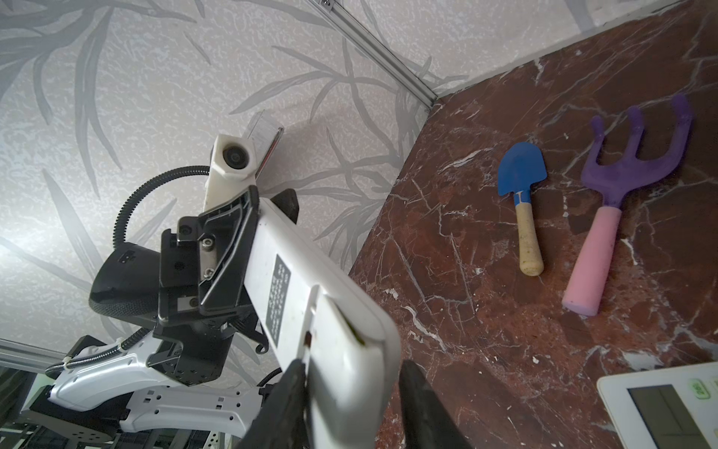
1. In this image, should the gripper shift left or right to narrow the gap between itself and the small blue shovel at 521,171?
right
2. In the image, should the small blue shovel at 521,171 move up or down to reach the back cover at 337,363?
down
3. The purple rake at 629,167 is the target. Which way does the back cover at 337,363 have to move in the image to reach it, right or left?
right
4. Can you tell whether the back cover at 337,363 is farther from the camera or closer to it than the purple rake at 629,167?
closer
5. Take the back cover at 337,363 as the reference point: in the frame, is the purple rake at 629,167 up or down from it?
up
